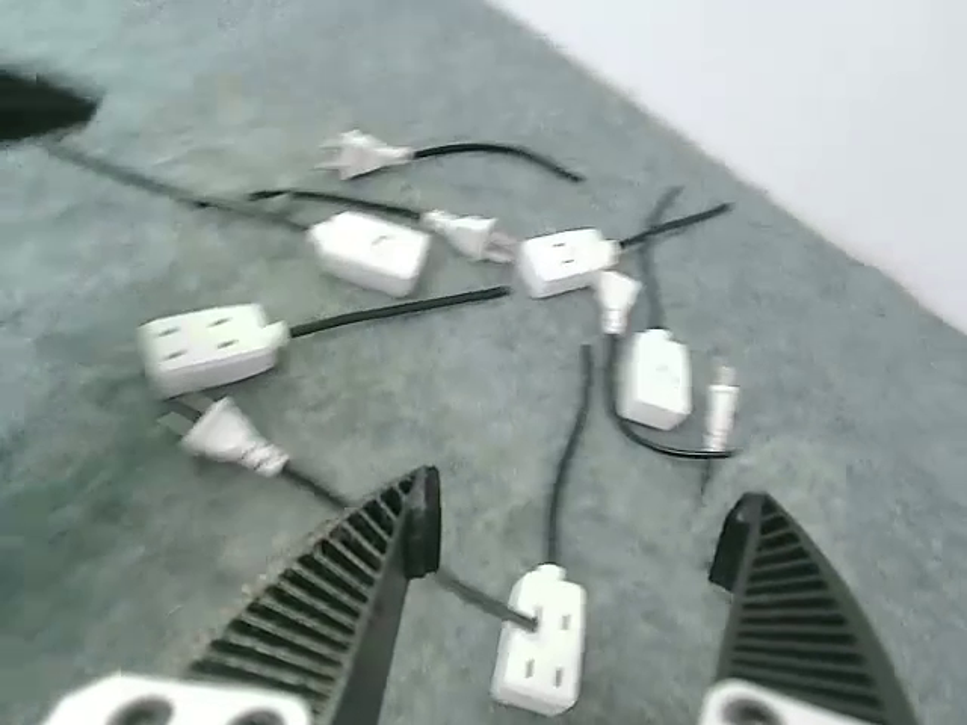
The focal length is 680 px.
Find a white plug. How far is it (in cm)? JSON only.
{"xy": [538, 663], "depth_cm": 26.7}
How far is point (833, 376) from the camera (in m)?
0.41
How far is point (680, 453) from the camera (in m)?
0.35
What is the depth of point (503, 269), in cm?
38.4
